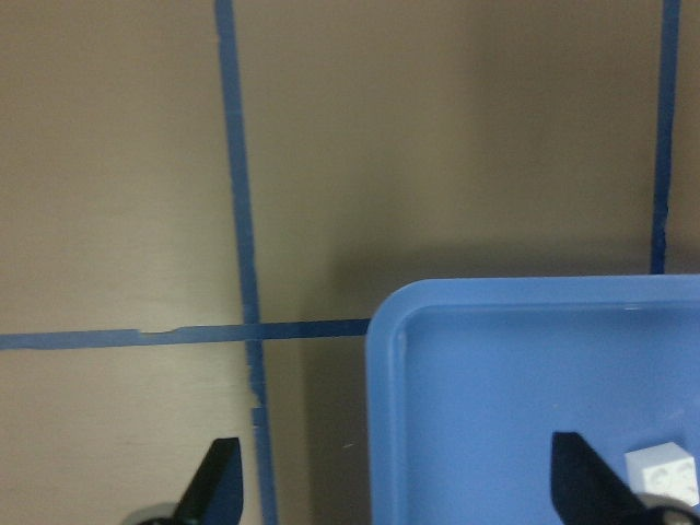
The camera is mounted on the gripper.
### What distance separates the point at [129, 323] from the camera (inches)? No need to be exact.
11 inches

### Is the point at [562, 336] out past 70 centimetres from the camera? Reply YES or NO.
NO

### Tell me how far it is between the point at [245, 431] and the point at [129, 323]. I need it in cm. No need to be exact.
9 centimetres

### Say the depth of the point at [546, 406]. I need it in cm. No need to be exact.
31 centimetres

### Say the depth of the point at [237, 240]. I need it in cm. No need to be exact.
29 centimetres

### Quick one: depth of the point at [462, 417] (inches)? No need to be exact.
12 inches

